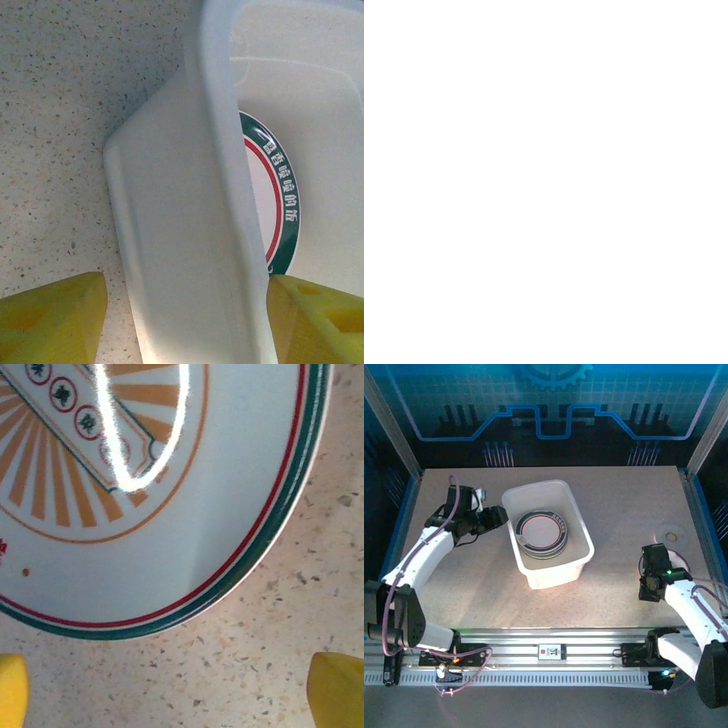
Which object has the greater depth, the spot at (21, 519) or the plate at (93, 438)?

The spot at (21, 519)

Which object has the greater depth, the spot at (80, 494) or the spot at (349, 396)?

The spot at (80, 494)

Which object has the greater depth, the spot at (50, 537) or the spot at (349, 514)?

The spot at (50, 537)

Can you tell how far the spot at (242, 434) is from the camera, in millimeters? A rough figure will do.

101 mm

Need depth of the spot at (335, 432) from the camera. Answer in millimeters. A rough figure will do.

103 mm

